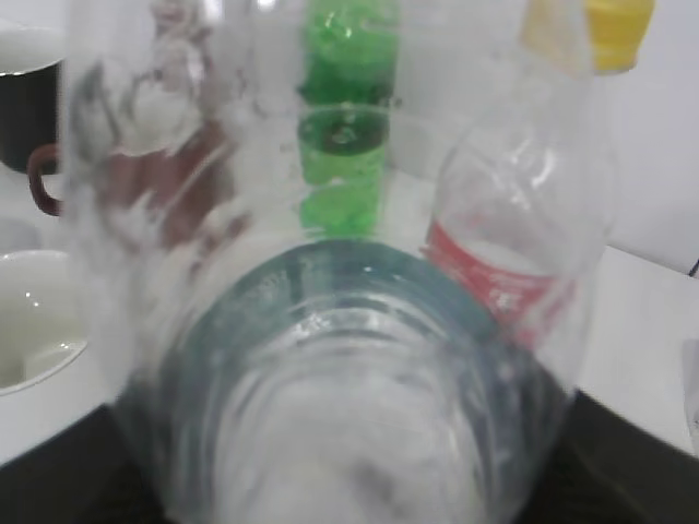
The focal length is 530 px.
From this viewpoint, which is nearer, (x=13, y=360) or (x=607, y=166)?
(x=13, y=360)

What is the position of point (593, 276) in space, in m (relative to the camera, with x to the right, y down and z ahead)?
(0.160, 0.023, 0.358)

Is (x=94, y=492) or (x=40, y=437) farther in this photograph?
(x=40, y=437)

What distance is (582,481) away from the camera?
6.1cm

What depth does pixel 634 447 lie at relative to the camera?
0.070 meters

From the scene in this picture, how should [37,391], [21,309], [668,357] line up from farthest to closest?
1. [668,357]
2. [21,309]
3. [37,391]

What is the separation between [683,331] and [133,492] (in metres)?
0.354

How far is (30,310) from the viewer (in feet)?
0.885

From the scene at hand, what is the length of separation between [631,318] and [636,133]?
0.115 metres

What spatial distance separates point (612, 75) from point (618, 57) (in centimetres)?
1.2

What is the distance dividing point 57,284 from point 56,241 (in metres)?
0.110

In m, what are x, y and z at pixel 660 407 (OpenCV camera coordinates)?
(0.168, 0.091, 0.295)

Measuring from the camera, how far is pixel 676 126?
0.322 m

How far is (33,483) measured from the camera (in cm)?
6.3

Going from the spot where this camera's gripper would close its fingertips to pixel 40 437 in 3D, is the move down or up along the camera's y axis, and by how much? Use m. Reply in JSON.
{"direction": "down", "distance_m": 0.055}

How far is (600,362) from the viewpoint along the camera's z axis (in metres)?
0.314

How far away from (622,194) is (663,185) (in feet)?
0.085

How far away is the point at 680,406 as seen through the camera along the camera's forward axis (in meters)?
0.296

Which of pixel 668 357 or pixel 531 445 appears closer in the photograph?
pixel 531 445

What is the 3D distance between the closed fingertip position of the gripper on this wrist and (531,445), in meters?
0.054

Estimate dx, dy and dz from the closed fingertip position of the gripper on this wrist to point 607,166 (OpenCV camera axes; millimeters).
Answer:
(171, -76, 238)

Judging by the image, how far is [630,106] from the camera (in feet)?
1.074

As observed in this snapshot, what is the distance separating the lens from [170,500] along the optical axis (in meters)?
0.076

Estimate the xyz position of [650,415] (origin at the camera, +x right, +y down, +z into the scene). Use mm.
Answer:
(161, 94, 292)

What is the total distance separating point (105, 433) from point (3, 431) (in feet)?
0.608

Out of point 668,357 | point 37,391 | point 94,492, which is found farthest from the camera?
point 668,357

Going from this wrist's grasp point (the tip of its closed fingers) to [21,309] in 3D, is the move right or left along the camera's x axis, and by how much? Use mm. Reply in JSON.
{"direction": "left", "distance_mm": 162}
